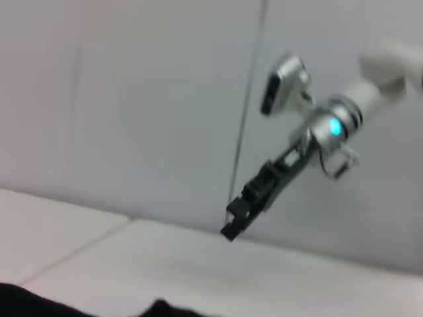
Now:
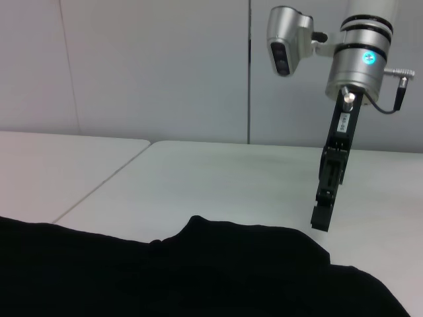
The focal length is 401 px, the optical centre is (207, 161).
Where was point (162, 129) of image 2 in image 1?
[144, 209]
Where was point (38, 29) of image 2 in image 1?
[48, 100]
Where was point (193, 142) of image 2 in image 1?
[172, 227]
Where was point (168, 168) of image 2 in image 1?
[142, 249]
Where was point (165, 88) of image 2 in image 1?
[155, 172]
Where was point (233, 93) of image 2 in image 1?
[217, 187]
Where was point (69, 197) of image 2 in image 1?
[40, 263]
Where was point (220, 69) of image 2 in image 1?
[208, 163]
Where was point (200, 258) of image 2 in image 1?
out of view
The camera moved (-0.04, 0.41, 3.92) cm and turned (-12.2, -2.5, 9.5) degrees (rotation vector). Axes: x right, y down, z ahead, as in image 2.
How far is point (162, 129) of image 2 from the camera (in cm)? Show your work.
Match in image 1: (144, 209)
Lens distortion: small
Corrected for the turn = (144, 209) rotated by (12.2, 2.5, -9.5) degrees = (164, 132)
Shift in y = 132 - 129 = 3 px, too small to triangulate
Depth: about 86.7 cm
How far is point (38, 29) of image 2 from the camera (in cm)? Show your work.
Match in image 1: (48, 100)
Lens distortion: small
Corrected for the turn = (48, 100) rotated by (12.2, 2.5, -9.5) degrees = (45, 38)
Shift in y = 38 - 29 = 9 px, too small to triangulate
Depth: about 84.1 cm
